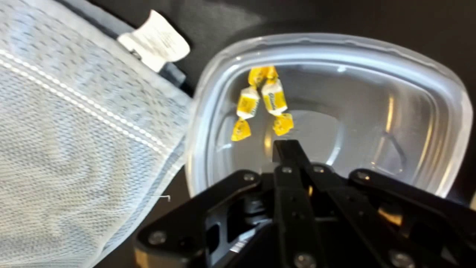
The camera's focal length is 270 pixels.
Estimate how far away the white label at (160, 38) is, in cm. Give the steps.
Physical size ≈ 3.1 cm
Opposite edges: (140, 58), (172, 27)
Apparent size = √((172 - 140)² + (58 - 27)²) = 45 px
Depth = focal length · physical size / apparent size = 270 · 3.1 / 45 = 18.6 cm
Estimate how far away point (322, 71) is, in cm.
20.4
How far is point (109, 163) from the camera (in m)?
0.241
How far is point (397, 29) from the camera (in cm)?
19.0
